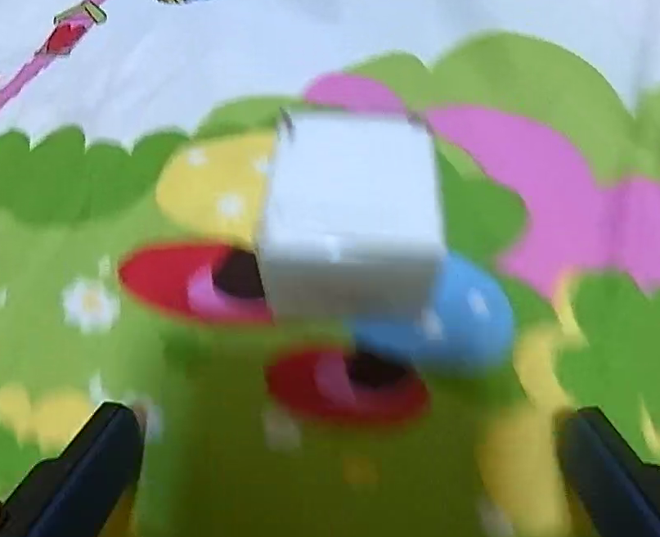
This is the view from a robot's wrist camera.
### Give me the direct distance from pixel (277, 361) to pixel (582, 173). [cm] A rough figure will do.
11 cm.

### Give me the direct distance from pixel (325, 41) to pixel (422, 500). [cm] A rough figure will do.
18 cm.

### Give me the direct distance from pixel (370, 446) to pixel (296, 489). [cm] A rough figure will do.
2 cm.

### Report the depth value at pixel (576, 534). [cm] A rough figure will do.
9 cm.

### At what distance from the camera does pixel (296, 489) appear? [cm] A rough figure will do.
10 cm.

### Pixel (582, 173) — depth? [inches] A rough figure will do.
6 in.

